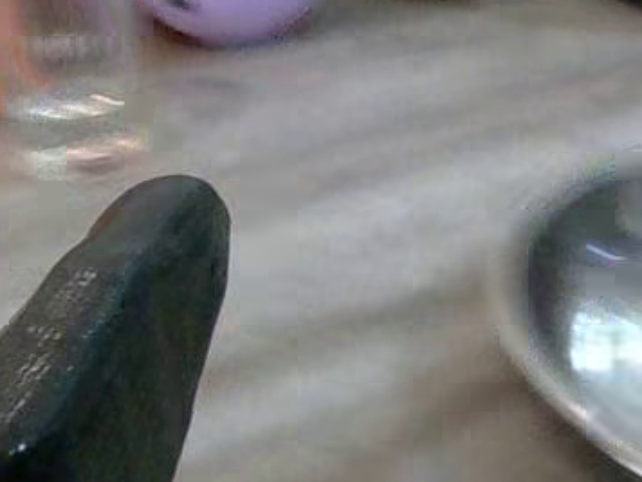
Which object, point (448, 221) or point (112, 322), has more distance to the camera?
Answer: I'd go with point (448, 221).
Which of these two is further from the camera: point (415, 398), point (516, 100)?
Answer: Point (516, 100) lies farther out.
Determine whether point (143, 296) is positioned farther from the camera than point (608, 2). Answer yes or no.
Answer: No
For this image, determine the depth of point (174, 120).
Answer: Point (174, 120) sits about 378 mm away.
